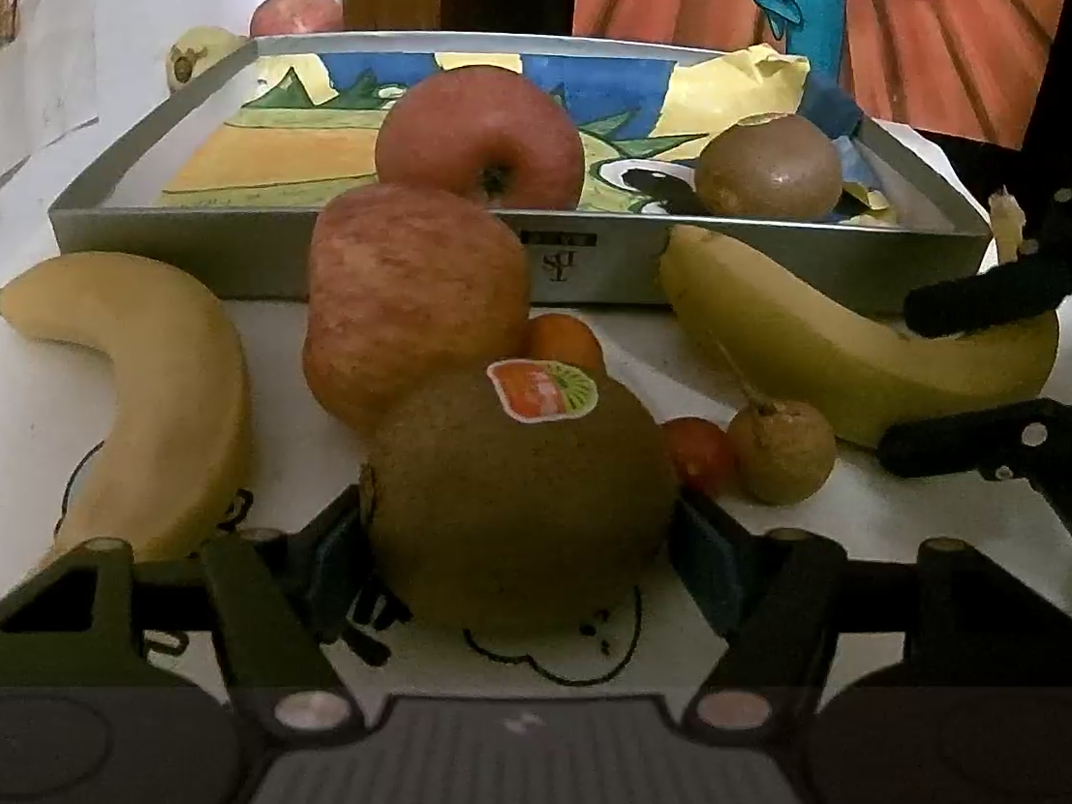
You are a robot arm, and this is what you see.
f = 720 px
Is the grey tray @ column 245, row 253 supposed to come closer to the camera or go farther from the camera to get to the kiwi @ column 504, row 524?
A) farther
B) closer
B

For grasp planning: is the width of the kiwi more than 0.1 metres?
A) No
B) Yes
A

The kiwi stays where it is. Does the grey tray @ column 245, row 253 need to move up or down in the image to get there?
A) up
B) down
B

